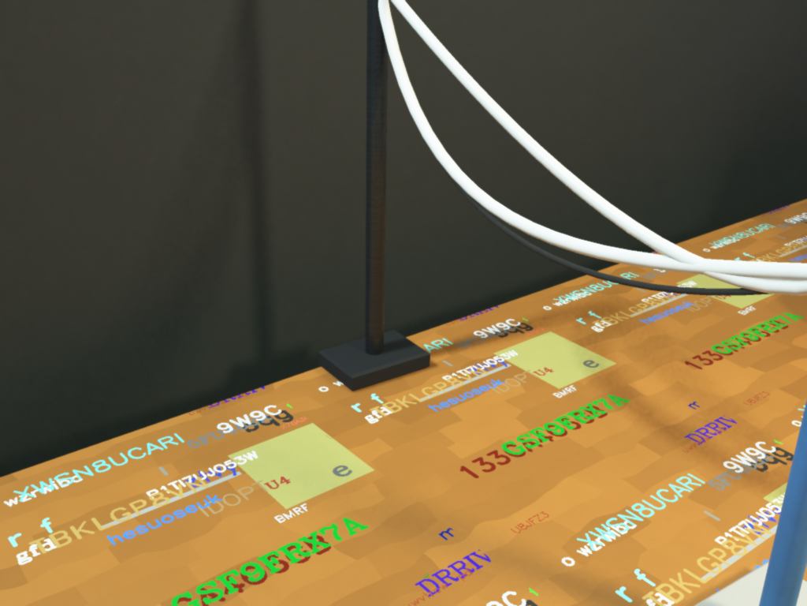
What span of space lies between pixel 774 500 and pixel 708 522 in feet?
0.182

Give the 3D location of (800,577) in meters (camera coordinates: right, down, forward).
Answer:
(0.192, 0.133, 0.453)

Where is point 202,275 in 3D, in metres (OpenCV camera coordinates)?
(-0.170, -0.023, 0.793)

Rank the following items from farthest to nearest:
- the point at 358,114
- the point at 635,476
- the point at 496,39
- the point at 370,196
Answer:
the point at 496,39
the point at 358,114
the point at 370,196
the point at 635,476

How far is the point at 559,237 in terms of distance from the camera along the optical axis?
1.767 ft

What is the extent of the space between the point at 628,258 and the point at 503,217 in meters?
0.101

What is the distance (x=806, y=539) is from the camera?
1.451 feet

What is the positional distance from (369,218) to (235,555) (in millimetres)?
271

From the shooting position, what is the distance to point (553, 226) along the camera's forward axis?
1.069 meters

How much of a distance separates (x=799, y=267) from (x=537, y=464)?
271mm

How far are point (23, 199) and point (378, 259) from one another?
10.32 inches

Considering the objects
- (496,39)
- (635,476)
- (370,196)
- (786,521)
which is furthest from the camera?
(496,39)

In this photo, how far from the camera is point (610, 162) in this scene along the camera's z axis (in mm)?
1096

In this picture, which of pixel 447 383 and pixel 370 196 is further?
pixel 447 383

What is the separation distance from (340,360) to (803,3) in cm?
89.1

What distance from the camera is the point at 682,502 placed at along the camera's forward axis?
60.3cm

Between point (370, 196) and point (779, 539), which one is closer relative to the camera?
point (779, 539)

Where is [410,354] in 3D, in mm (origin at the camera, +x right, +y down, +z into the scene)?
(5, 41, 749)

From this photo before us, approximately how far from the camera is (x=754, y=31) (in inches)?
46.96

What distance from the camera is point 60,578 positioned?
1.725 feet

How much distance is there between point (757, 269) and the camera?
16.96 inches

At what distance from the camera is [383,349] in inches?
29.57
